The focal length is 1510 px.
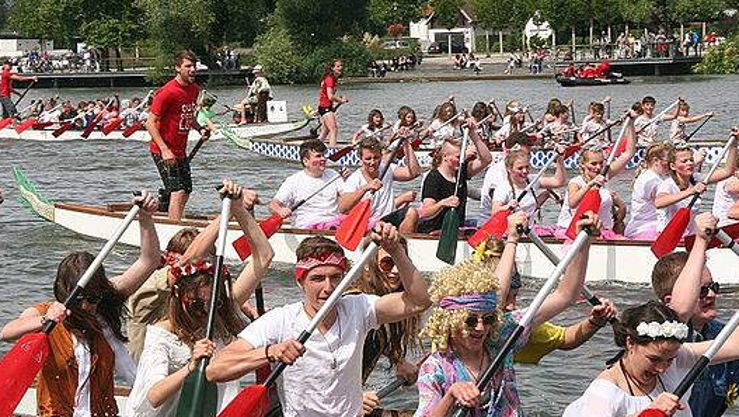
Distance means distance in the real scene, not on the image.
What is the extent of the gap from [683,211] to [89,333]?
4.90 meters

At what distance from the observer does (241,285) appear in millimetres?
8060

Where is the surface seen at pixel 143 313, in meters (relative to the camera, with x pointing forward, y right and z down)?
(8.63, -1.30, 0.60)

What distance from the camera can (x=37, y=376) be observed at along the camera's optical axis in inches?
353

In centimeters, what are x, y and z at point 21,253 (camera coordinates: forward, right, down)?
(1862, -432, 56)

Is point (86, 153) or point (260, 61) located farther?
point (260, 61)

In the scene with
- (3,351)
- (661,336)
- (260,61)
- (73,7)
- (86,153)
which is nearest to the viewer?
(661,336)

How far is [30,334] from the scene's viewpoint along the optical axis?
7.80 metres

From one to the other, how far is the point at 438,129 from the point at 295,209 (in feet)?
21.6

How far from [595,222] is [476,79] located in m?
61.2

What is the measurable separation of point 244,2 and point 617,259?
50.9 m

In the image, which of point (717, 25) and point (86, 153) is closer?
point (86, 153)

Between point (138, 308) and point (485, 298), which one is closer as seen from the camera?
point (485, 298)

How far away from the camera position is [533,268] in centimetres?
1537

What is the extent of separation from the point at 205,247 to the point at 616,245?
6934 mm

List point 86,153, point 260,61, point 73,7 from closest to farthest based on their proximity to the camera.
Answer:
point 86,153
point 260,61
point 73,7

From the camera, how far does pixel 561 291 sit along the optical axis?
7478mm

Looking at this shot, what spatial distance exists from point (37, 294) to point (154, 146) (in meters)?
2.33

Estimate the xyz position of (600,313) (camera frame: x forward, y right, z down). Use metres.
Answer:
(7.36, 1.13, 0.51)

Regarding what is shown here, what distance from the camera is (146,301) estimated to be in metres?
8.61

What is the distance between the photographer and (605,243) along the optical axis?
47.1 ft

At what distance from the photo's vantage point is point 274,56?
62538 mm

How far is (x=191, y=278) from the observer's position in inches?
299
